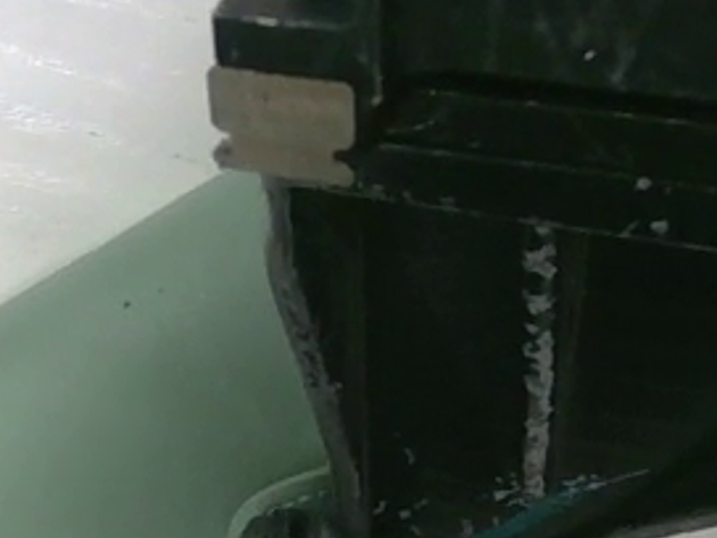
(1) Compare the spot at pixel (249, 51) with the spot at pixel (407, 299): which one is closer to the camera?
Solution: spot at pixel (249, 51)
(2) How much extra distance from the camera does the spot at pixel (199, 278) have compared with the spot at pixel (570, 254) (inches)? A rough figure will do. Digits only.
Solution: 2
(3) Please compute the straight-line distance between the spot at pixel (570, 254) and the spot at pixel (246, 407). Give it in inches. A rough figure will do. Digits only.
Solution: 2
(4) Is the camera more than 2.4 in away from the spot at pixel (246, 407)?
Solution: yes
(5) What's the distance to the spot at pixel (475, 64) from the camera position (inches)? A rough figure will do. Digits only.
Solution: 3
